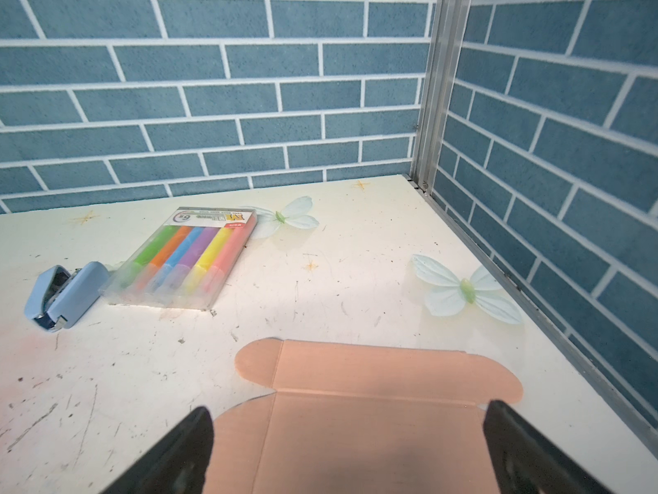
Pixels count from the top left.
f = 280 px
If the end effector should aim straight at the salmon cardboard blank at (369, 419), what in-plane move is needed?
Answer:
1.8 cm to the right, 8.6 cm down
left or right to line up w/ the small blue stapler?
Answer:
Left
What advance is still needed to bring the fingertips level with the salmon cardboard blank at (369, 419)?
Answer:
5.9 cm
